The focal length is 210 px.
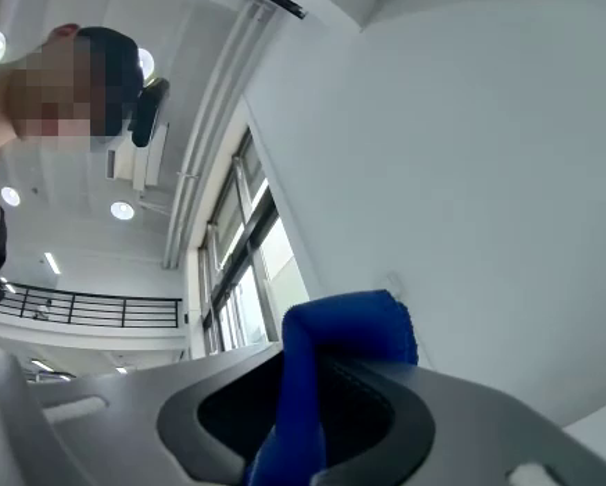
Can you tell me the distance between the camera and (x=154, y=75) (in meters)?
2.517

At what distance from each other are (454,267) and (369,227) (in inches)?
12.85

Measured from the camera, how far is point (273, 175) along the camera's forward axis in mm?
1376

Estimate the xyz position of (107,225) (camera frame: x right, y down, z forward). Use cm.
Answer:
(-491.3, -42.9, 414.4)

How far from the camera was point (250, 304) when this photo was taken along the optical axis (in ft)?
7.112

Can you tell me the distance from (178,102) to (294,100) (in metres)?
3.168

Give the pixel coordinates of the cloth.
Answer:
(297, 414)

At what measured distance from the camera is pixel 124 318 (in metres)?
3.772

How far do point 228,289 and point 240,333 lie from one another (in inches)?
25.95

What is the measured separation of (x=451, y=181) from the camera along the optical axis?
528 millimetres

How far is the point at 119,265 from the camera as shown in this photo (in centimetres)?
430.5

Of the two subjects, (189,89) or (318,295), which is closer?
(318,295)

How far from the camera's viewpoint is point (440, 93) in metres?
0.544

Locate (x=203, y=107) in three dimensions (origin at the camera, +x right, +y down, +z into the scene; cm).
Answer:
(-153.3, -208.1, 272.3)

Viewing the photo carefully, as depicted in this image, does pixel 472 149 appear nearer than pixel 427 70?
Yes

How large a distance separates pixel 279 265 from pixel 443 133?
60.78 inches

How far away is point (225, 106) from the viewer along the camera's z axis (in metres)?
2.842
